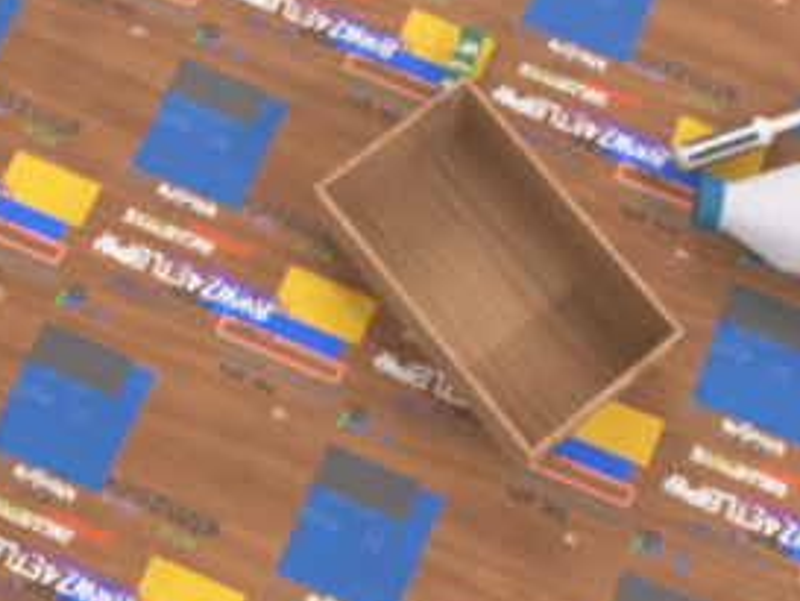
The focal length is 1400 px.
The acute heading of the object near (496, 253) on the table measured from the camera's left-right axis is 52 degrees.
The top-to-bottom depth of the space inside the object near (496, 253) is 74 millimeters.
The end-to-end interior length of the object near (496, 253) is 171 millimeters.
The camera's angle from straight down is 13 degrees.
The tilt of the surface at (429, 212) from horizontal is 0 degrees.
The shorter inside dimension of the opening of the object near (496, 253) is 95 millimeters.
